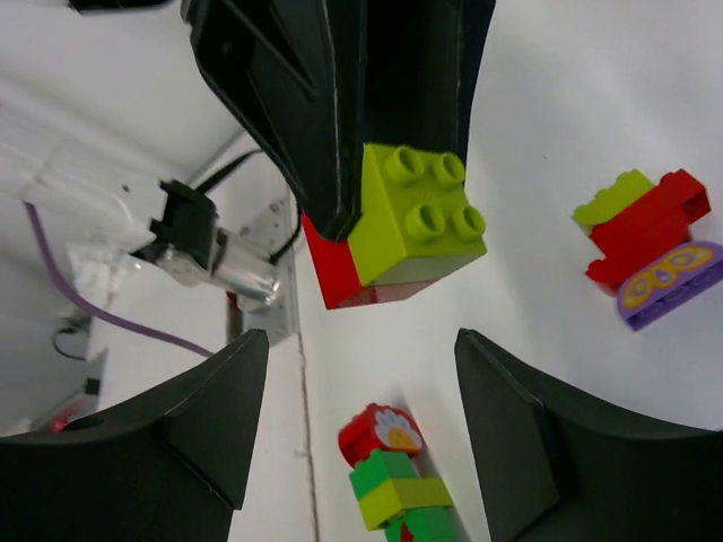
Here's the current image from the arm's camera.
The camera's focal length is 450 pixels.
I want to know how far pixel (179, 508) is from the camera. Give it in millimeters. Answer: Roughly 78 millimeters from the viewpoint.
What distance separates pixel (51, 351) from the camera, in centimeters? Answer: Pixel (51, 351) sits about 128.9 centimeters away.
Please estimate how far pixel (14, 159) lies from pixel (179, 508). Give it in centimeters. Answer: Looks like 37.9 centimeters.
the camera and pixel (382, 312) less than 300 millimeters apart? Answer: no
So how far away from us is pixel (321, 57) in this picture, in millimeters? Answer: It's about 116 millimeters away.
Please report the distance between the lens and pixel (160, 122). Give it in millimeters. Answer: Roughly 750 millimeters from the viewpoint.
